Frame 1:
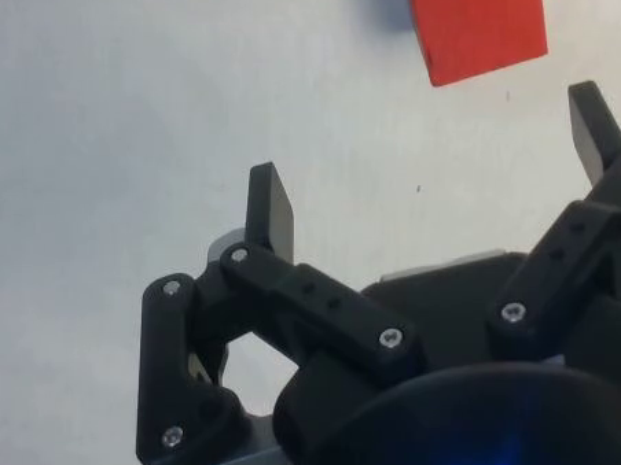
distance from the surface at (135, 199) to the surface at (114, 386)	6 in
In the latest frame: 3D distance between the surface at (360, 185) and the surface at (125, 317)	7 in
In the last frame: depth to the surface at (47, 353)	21 in
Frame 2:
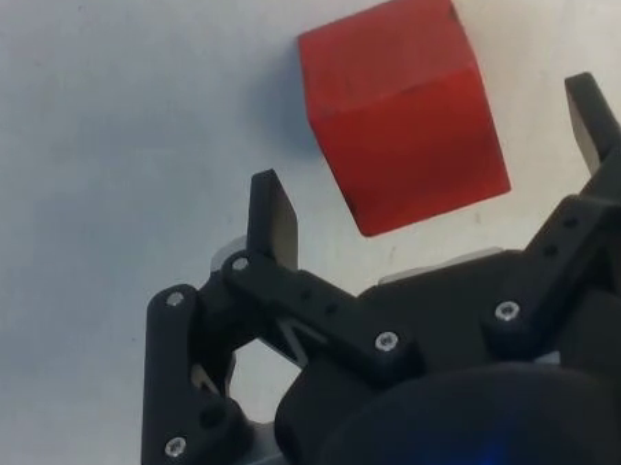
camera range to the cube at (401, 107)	9 in
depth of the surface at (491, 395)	5 in
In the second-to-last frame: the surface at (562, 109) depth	17 in
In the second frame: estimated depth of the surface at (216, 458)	6 in
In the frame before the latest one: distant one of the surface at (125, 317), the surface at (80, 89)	The surface at (125, 317)
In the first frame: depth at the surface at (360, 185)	18 in
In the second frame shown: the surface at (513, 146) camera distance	12 in
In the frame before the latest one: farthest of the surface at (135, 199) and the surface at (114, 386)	The surface at (114, 386)
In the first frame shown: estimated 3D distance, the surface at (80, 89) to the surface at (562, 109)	9 in
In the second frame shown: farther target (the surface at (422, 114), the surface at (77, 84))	The surface at (77, 84)
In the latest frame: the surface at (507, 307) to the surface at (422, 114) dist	4 in
